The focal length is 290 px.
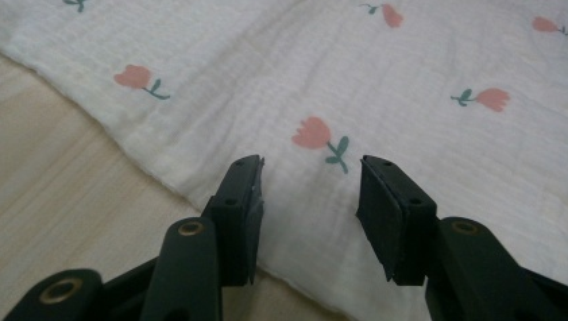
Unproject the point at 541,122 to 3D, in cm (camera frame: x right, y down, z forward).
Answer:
(13.4, -2.0, 15.2)

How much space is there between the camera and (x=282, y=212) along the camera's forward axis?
9.5 centimetres

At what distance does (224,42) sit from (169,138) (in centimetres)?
6.7

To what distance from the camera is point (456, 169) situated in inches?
4.54

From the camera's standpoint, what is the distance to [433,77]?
0.155 m

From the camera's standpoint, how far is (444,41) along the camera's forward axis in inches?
6.69

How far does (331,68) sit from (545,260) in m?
0.114

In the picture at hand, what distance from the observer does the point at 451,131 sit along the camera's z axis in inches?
5.14

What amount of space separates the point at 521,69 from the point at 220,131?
0.582 ft

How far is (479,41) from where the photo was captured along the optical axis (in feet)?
0.574

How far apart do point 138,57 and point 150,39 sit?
1.3 cm

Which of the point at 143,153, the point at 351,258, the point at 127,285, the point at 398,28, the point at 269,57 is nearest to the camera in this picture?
the point at 127,285

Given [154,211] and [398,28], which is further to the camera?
[398,28]

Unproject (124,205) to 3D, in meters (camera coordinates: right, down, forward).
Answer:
(-0.057, 0.016, 0.104)

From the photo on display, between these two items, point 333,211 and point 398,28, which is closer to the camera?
point 333,211

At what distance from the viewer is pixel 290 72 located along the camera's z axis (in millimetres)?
142

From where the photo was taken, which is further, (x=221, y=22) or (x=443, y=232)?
(x=221, y=22)

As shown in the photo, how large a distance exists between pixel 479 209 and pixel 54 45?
0.190 meters

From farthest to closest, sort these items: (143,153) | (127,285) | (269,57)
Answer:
(269,57) → (143,153) → (127,285)

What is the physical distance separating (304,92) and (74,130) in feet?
0.319

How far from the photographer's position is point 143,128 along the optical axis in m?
0.117

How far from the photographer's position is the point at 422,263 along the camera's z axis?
0.236 ft

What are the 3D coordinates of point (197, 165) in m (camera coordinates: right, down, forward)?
(-0.029, 0.002, 0.097)
